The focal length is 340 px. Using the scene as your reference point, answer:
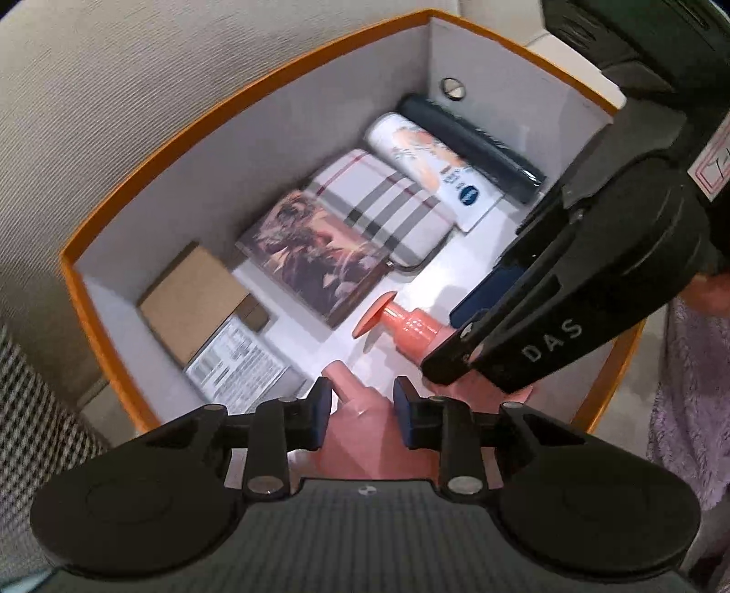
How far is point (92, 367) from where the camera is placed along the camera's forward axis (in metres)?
0.188

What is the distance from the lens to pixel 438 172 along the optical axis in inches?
8.68

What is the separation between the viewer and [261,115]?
0.148 meters

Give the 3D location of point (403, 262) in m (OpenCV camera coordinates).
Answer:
(0.024, -0.027, 0.207)

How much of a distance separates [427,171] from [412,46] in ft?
0.321

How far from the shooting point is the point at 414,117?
229mm

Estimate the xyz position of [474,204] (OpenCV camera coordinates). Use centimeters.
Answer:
(7.9, -7.4, 22.7)

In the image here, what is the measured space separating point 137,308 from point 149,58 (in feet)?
0.482

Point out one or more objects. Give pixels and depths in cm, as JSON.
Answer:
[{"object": "orange box", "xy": [256, 89], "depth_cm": 13.5}, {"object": "beige sofa upholstery", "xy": [137, 91], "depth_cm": 12.7}]

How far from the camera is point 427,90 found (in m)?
0.236

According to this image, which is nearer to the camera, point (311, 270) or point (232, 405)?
point (232, 405)

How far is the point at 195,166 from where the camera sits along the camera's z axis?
0.139 metres

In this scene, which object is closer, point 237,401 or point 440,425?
point 440,425

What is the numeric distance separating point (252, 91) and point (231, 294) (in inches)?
4.14

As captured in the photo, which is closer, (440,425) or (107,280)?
(440,425)

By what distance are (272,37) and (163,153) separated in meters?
0.118

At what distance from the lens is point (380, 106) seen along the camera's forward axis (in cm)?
21.6

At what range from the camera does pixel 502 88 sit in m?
0.192
